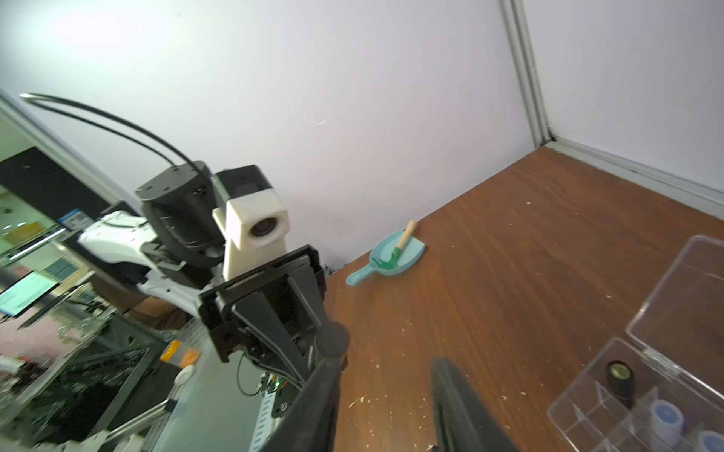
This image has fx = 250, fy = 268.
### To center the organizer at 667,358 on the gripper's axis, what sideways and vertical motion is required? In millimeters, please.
You'd move 316 millimeters to the right and 153 millimeters down.

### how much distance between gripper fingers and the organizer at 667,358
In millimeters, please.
Looks like 372 millimeters.

